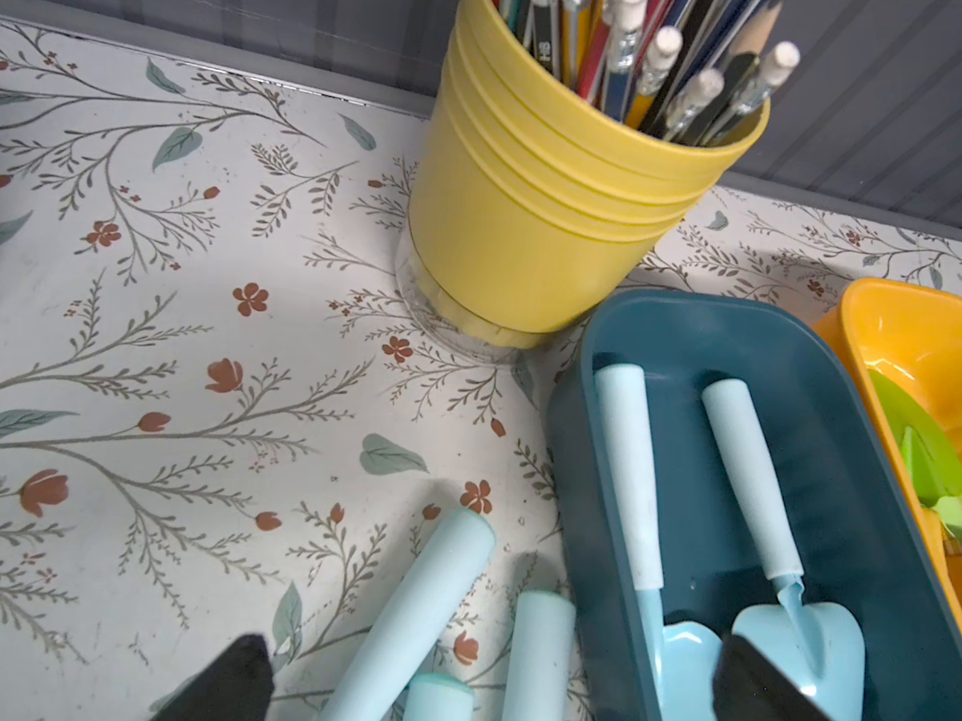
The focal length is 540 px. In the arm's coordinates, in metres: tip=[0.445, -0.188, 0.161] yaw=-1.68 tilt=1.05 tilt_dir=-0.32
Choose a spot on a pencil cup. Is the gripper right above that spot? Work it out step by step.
Pencil cup: pixel (550, 194)
Spot straight below the gripper: (370, 682)
Gap right in the image ≈ 0.027 m
Gap up in the image ≈ 0.132 m
Image right, in the arm's axes = (cos(yaw), sin(yaw)) = (cos(-1.68), sin(-1.68)) = (-0.109, -0.994)
Image up, in the arm's axes = (-sin(yaw), cos(yaw)) = (0.994, -0.109)
Move = gap right * image right + gap up * image up = 0.027 * (-0.109, -0.994) + 0.132 * (0.994, -0.109) = (0.128, -0.041) m
Target = tip + move = (0.445, -0.188) + (0.128, -0.041) = (0.573, -0.229) m
Length of the move = sqrt(0.128^2 + (-0.041)^2) = 0.134 m
Lined up (within 0.02 m)? 0.134 >= 0.02, so no
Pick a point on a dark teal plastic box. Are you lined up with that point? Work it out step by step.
Dark teal plastic box: pixel (694, 338)
Spot straight below the gripper: (370, 682)
Gap right in the image ≈ 0.155 m
Gap up in the image ≈ 0.156 m
Image right, in the arm's axes = (cos(yaw), sin(yaw)) = (cos(-1.68), sin(-1.68)) = (-0.109, -0.994)
Image up, in the arm's axes = (-sin(yaw), cos(yaw)) = (0.994, -0.109)
Move = gap right * image right + gap up * image up = 0.155 * (-0.109, -0.994) + 0.156 * (0.994, -0.109) = (0.138, -0.171) m
Target = tip + move = (0.445, -0.188) + (0.138, -0.171) = (0.583, -0.359) m
Length of the move = sqrt(0.138^2 + (-0.171)^2) = 0.220 m
Lined up (within 0.02 m)? 0.220 >= 0.02, so no
